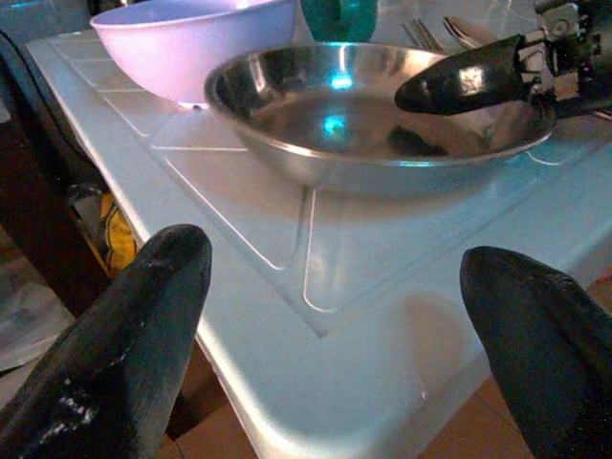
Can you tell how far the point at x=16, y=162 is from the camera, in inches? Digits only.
15
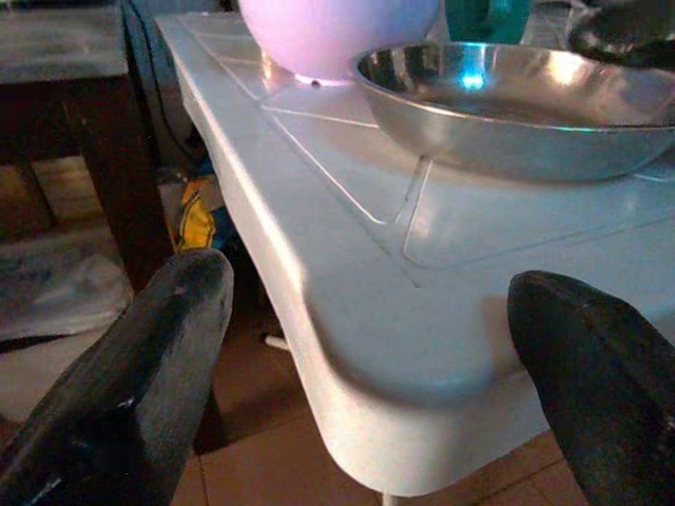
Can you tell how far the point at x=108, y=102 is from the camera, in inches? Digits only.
16
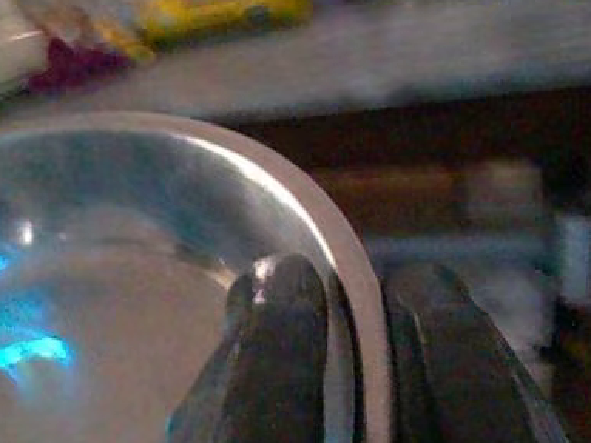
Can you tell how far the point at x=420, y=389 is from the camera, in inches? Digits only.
3
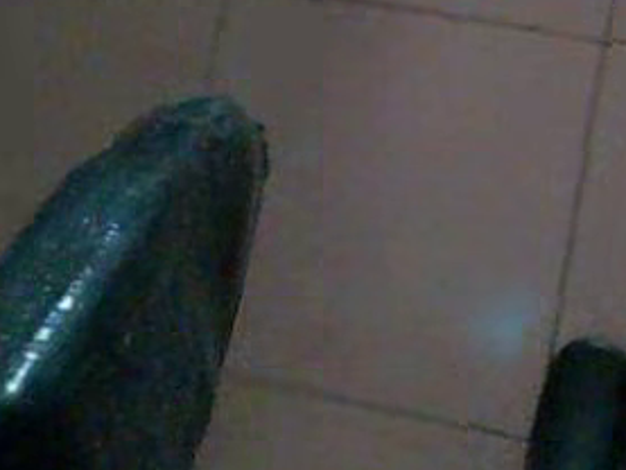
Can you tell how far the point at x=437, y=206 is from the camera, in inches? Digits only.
28
